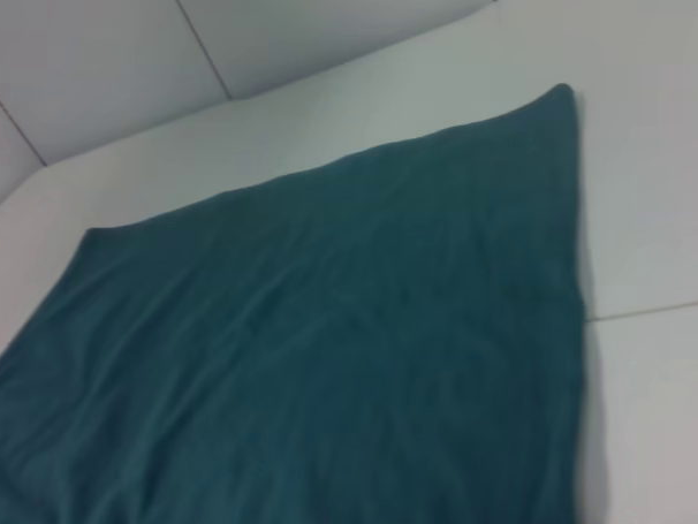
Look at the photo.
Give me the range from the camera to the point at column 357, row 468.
Roughly 35.4 cm
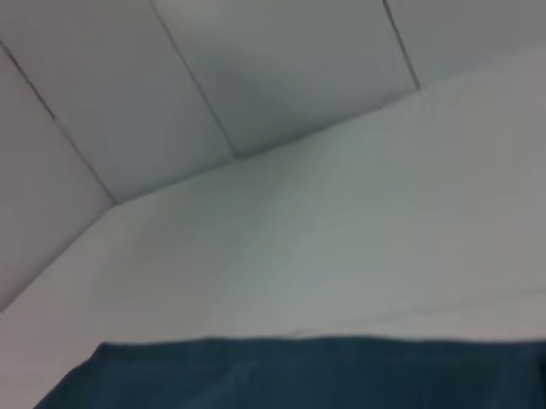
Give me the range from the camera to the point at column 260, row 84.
Roughly 98.1 cm
